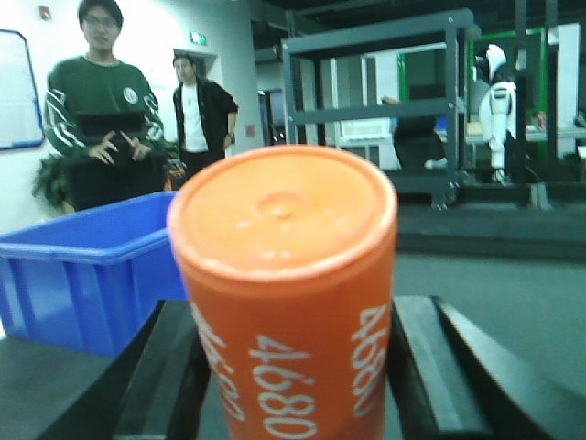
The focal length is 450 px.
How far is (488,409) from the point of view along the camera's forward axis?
0.08m

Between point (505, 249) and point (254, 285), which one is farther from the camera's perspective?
point (505, 249)

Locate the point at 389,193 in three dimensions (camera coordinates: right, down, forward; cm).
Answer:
(2.0, -0.2, 9.2)

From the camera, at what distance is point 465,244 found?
1037mm

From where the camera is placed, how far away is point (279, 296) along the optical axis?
0.250 feet

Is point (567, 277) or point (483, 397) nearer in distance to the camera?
point (483, 397)

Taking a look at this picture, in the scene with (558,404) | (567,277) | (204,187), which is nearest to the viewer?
(558,404)

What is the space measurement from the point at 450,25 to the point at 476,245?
0.81m

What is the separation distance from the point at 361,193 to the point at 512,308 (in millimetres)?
768

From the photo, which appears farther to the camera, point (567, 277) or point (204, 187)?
point (567, 277)

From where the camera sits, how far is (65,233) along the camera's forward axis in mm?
905

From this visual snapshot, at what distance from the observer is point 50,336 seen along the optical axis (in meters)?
0.74

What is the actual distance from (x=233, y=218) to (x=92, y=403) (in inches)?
1.60

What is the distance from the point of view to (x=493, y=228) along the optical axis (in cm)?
100.6

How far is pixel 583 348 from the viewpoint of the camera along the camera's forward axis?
0.62m

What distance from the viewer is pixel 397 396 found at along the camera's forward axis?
98 mm

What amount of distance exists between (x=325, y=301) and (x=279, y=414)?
0.100 ft

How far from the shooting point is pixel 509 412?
72 millimetres

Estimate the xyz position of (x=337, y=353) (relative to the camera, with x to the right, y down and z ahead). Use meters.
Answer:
(0.008, 0.028, 0.085)

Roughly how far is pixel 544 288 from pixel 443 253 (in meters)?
0.25

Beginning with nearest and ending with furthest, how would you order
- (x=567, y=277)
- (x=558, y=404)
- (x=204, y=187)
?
(x=558, y=404) → (x=204, y=187) → (x=567, y=277)

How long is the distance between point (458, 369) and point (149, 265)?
0.66 metres

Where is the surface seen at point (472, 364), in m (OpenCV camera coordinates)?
(0.034, 0.030, 0.085)
